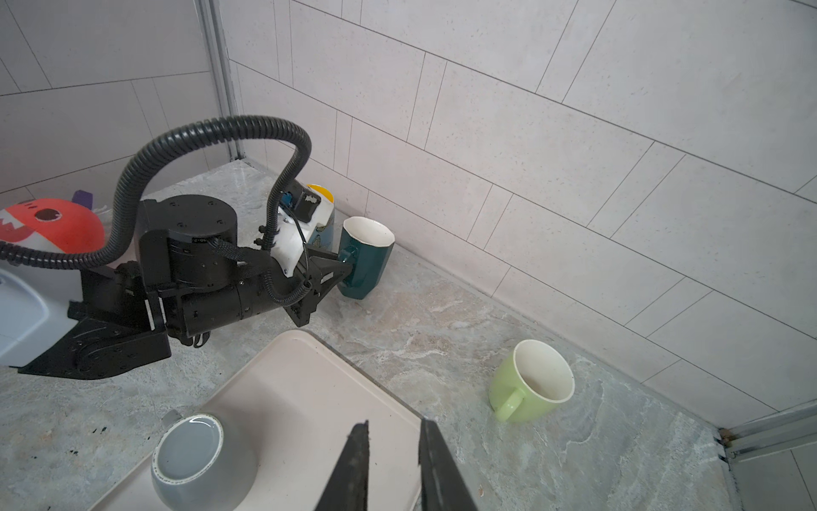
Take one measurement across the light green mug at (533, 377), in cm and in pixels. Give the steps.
True size ≈ 11.6 cm
Edges: (490, 403), (564, 359)
Size in the image = √((564 − 490)² + (403 − 359)²) = 86 px
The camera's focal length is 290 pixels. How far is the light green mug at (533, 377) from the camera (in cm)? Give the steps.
Depth = focal length × true size / size in the image = 290 × 11.6 / 86 = 39.1 cm
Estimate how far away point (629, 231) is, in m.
0.43
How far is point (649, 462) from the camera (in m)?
0.43
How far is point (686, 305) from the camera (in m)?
0.44
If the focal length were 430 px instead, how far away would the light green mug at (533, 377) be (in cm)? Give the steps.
Depth = focal length × true size / size in the image = 430 × 11.6 / 86 = 58.0 cm
